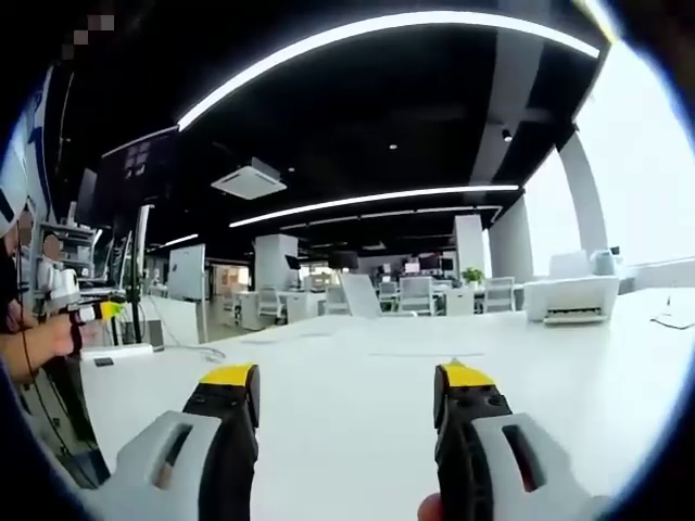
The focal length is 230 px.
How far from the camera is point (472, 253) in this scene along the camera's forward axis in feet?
16.368

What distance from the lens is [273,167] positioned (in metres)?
3.181

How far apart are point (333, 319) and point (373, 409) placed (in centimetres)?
86.7

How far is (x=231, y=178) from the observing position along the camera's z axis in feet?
9.609

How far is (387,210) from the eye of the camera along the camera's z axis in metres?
5.016

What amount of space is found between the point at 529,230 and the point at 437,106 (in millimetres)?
3163

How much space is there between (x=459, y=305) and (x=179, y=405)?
3.141 meters

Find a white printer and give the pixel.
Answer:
(570, 297)

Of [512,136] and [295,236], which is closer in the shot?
[512,136]

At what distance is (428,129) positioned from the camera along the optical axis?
2354mm

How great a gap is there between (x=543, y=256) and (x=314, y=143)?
13.634ft

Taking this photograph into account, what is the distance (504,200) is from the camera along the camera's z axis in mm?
4187

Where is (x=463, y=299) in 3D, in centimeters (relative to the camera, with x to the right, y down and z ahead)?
(157.6, 48.1, 279.4)

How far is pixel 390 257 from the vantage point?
550.1 centimetres

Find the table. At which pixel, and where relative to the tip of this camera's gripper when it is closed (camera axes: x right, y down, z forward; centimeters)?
(348,434), offset (-1.0, 14.3, 8.4)

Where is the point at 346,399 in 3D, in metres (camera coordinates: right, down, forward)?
(0.000, 0.207, 0.304)

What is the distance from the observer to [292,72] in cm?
150.4

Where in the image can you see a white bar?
[115,351]

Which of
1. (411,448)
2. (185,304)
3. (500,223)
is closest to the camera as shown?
(411,448)

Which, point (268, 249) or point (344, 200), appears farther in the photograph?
point (268, 249)
